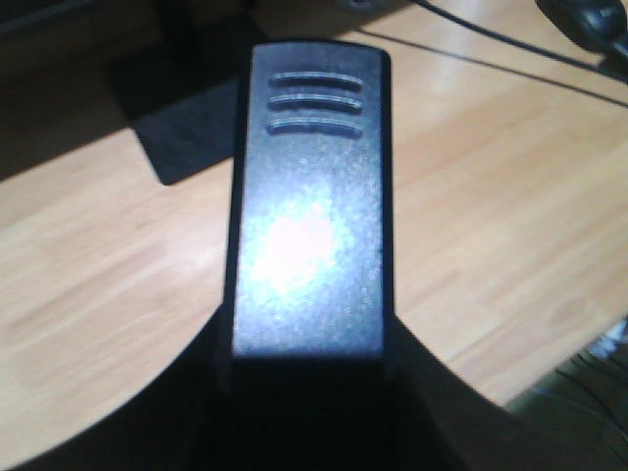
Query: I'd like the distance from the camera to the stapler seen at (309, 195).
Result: About 9.0cm
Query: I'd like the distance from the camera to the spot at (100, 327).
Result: About 38.4cm
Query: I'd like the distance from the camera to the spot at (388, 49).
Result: About 52.2cm
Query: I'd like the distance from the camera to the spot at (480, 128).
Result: About 47.0cm
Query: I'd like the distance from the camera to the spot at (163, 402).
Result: About 7.1cm
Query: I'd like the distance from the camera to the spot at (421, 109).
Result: About 48.7cm
